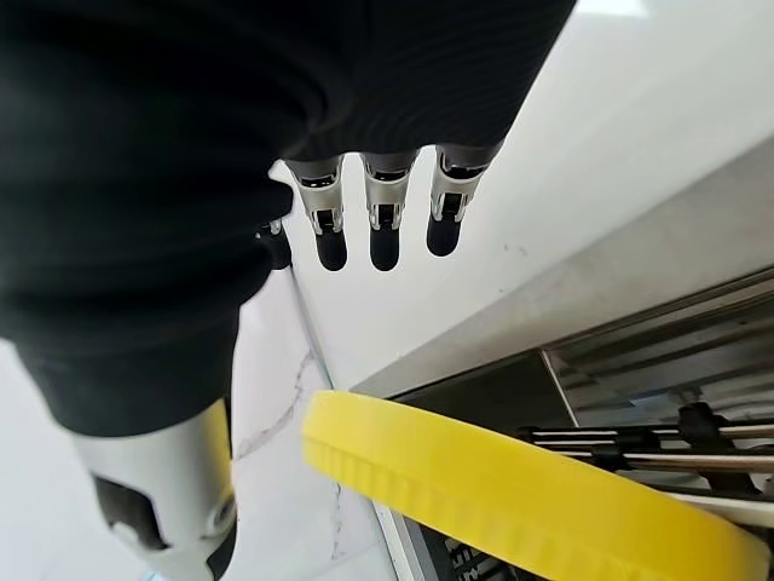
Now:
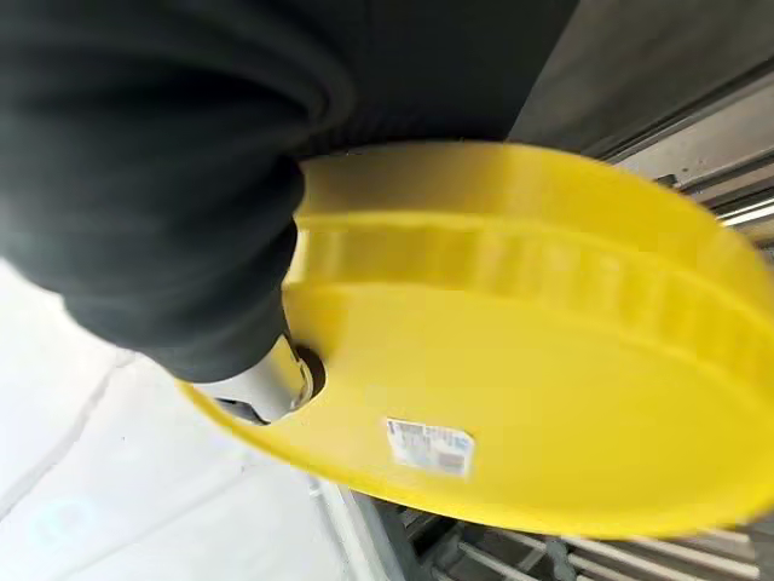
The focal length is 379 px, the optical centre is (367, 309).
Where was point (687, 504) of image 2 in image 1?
out of view
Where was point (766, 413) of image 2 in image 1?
out of view
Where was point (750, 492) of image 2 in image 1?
out of view
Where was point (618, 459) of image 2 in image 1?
out of view
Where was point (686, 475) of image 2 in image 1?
out of view
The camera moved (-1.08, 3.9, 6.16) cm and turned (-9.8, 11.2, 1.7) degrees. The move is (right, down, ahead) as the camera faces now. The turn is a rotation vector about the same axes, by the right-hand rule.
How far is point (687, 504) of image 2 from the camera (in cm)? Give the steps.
Same point in image 1: out of view, so can't triangulate
Depth ≈ 13.3 cm
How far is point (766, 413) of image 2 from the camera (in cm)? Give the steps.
Same point in image 1: out of view, so can't triangulate
Depth ≈ 6.5 cm
